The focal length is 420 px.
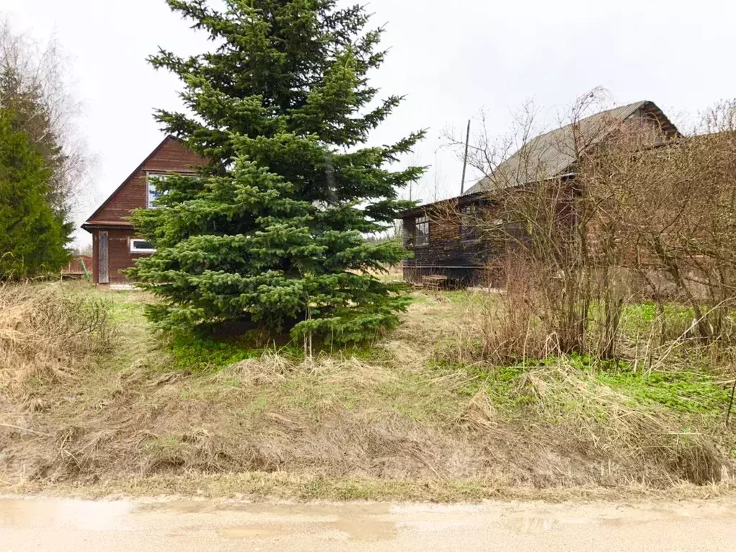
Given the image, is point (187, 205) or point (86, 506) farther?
point (187, 205)

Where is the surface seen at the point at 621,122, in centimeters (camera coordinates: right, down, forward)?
(401, -243, 659)

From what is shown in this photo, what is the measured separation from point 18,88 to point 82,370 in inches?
816

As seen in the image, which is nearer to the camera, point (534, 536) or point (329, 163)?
point (534, 536)

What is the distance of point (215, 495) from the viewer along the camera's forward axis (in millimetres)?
3134

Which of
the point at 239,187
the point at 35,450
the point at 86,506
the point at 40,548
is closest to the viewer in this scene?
the point at 40,548

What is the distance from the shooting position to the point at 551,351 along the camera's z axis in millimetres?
5489

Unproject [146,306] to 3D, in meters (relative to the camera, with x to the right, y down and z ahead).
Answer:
(-3.23, 0.45, 6.08)

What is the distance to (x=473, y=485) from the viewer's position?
3.28 metres

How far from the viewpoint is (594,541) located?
8.56 feet

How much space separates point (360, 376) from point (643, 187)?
4383mm

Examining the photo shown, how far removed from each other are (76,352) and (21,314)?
3.11 ft

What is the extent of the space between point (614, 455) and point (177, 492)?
3.63 m

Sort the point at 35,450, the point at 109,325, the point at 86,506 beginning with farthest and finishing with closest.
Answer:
the point at 109,325
the point at 35,450
the point at 86,506

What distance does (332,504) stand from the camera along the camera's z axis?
9.93 ft

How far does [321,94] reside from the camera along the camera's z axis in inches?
231

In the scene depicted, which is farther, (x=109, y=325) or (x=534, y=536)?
(x=109, y=325)

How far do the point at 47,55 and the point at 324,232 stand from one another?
23.0 m

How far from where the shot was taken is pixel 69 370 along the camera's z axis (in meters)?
5.84

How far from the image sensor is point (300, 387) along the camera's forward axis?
5.09 m

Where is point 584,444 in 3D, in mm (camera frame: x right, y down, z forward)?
(1962, 1530, 3770)

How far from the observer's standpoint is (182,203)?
19.2ft

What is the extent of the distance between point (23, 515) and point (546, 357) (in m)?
5.36
